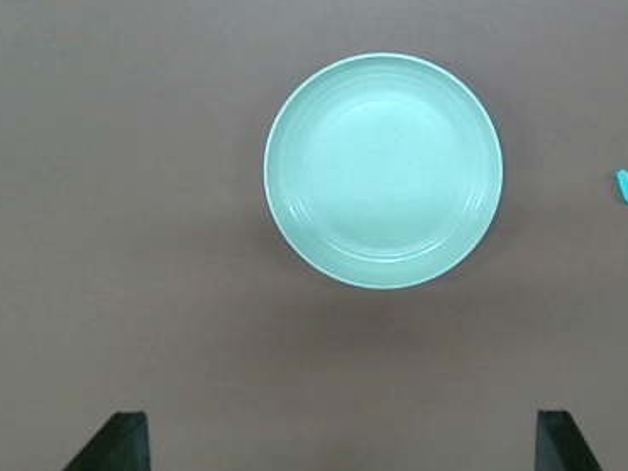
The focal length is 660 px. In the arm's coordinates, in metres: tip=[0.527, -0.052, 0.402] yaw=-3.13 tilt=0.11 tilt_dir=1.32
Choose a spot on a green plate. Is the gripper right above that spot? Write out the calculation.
Green plate: pixel (383, 156)
Going straight down, the gripper lands at: (387, 158)
Gap right in the image ≈ -0.003 m
Gap up in the image ≈ 0.001 m
Image right, in the arm's axes = (cos(yaw), sin(yaw)) = (cos(-3.13), sin(-3.13)) = (-1.000, -0.012)
Image up, in the arm's axes = (-sin(yaw), cos(yaw)) = (0.012, -1.000)
Move = gap right × image right + gap up × image up = -0.003 × (-1.000, -0.012) + 0.001 × (0.012, -1.000) = (0.003, -0.001) m
Target = tip + move = (0.527, -0.052) + (0.003, -0.001) = (0.530, -0.053) m
Length of the move = √(0.003² + (-0.001)²) = 0.003 m
Lined up (within 0.02 m)? 0.003 < 0.02, so yes
